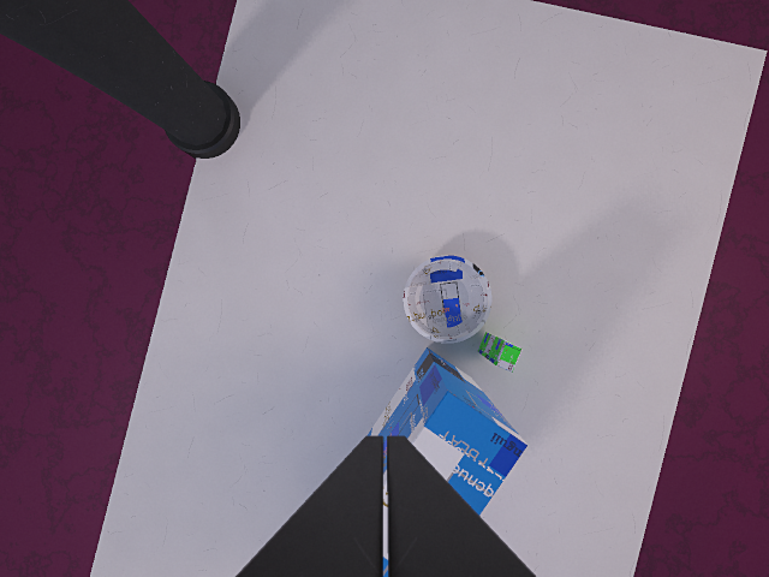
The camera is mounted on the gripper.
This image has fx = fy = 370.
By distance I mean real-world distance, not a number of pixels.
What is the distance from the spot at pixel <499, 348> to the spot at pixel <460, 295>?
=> about 9 centimeters
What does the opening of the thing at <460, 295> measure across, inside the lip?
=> about 9 centimeters
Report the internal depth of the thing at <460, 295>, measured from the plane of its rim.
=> about 3 centimeters
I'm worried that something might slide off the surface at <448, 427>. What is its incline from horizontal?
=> about 0°
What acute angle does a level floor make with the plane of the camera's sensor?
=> about 3°
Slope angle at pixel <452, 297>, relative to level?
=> about 0°
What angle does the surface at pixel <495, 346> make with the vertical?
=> about 0°
